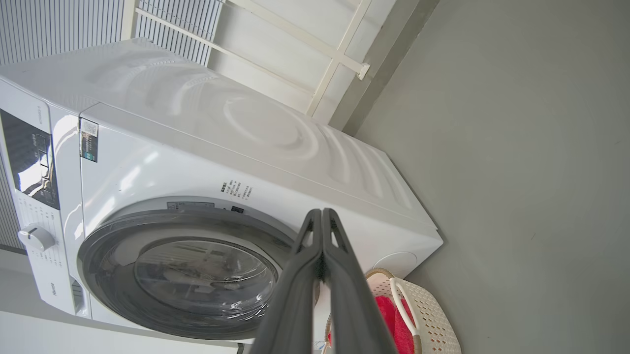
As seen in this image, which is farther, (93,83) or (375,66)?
(375,66)

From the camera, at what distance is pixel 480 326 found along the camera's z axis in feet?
1.464

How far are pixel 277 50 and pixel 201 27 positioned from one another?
0.361 metres

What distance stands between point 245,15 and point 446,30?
0.874 m

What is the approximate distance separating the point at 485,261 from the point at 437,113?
0.482m

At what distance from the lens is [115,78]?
0.423 m

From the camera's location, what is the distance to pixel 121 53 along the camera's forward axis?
51.0 centimetres

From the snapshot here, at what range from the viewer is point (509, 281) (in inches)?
16.68

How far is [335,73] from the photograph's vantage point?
51.94 inches

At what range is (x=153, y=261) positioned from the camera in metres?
0.520

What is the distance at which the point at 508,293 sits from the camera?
420 millimetres

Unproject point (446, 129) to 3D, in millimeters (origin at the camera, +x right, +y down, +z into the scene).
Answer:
(378, -199, 694)

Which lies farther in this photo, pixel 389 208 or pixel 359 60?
pixel 359 60

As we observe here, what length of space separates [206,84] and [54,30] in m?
1.012

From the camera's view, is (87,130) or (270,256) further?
(270,256)

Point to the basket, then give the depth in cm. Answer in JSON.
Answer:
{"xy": [433, 319], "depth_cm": 43.1}

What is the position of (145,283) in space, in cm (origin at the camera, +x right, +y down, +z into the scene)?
(-39.4, 19.9, 55.0)

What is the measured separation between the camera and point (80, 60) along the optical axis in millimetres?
407

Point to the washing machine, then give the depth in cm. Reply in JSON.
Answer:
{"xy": [236, 127], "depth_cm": 48.9}
